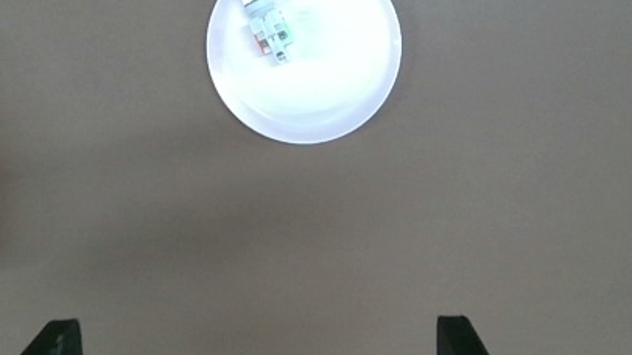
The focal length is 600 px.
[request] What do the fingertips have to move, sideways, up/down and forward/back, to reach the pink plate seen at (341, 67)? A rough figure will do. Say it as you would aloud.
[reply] six centimetres right; five centimetres up; forty-three centimetres forward
